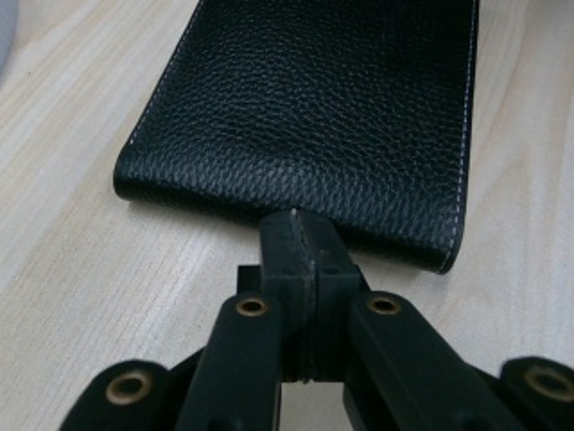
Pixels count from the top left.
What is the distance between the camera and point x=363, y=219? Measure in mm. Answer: 110 millimeters
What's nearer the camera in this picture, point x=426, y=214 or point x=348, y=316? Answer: Point x=348, y=316
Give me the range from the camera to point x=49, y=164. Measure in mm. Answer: 131 millimeters
